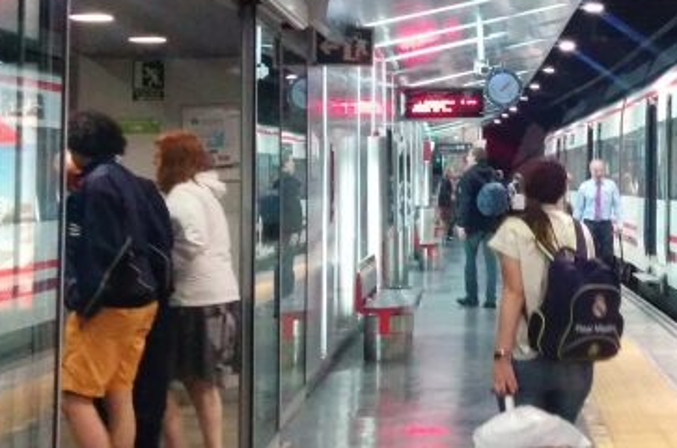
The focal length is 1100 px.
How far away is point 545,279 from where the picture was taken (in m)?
4.23

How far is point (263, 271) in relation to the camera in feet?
20.0

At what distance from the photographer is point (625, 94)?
53.8 feet

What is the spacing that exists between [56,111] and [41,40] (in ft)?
0.69

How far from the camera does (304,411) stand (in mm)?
7297

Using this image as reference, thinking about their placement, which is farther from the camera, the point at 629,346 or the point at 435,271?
the point at 435,271

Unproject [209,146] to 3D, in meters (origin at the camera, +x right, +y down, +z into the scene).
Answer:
(-1.01, -0.61, 8.84)

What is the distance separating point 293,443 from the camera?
6.45 metres

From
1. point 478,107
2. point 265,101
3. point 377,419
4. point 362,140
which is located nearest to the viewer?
point 265,101

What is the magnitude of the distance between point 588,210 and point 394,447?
24.6ft

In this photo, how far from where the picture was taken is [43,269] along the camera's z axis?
3.19m

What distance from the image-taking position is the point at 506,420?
3196 mm

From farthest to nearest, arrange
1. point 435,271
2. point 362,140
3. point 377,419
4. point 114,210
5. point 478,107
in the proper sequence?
1. point 435,271
2. point 478,107
3. point 362,140
4. point 377,419
5. point 114,210

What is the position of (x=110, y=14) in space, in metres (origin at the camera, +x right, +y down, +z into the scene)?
(-1.43, -1.33, 7.14)

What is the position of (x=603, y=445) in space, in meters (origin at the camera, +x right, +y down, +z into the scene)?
(1.49, 1.25, 6.08)

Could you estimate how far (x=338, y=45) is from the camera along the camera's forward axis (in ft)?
25.2

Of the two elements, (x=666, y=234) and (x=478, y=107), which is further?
(x=478, y=107)

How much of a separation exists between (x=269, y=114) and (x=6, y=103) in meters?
3.06

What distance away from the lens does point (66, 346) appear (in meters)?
4.87

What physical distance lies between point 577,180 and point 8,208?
66.5 ft

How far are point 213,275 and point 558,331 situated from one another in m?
1.89

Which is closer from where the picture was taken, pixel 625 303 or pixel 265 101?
pixel 265 101

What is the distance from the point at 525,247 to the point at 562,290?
26 cm
